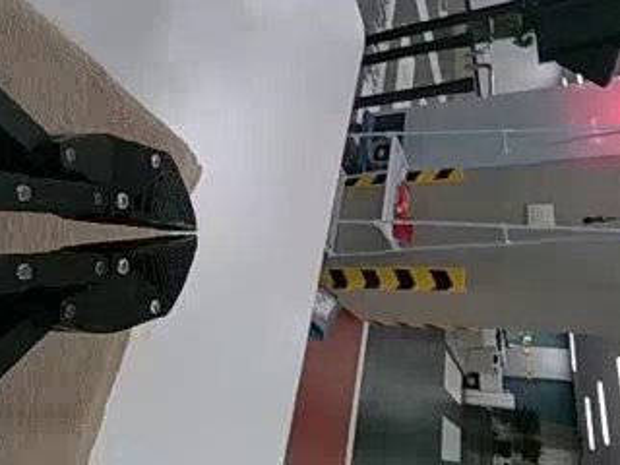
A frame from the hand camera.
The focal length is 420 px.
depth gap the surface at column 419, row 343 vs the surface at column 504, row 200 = 258 cm
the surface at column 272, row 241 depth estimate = 46 cm
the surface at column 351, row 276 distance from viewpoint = 231 cm
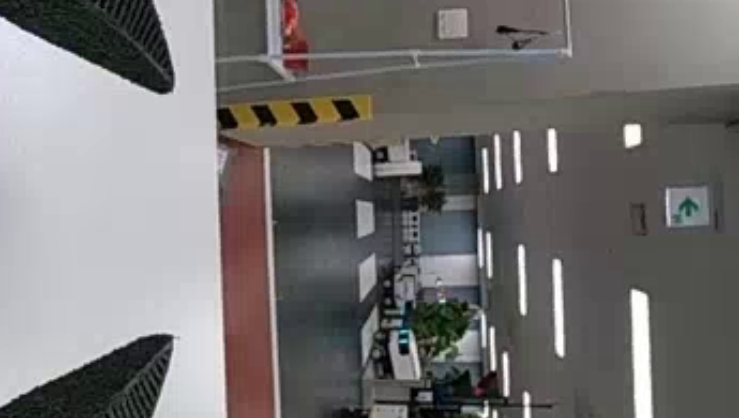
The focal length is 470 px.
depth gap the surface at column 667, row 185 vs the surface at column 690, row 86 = 143 cm
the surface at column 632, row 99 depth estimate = 201 cm
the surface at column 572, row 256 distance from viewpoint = 551 cm
